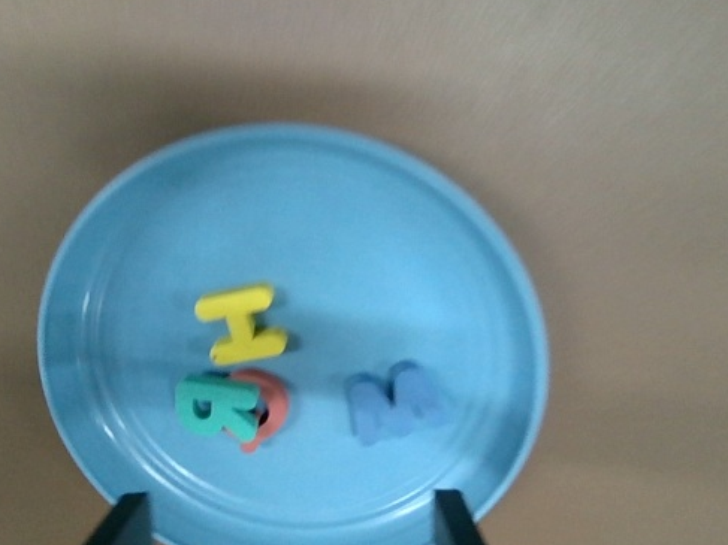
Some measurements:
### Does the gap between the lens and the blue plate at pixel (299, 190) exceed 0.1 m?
yes

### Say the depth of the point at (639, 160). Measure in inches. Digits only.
8.6

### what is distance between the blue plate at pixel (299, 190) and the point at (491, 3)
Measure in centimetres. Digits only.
9.1

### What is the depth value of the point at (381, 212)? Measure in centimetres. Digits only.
21.4

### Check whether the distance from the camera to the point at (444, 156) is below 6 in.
no

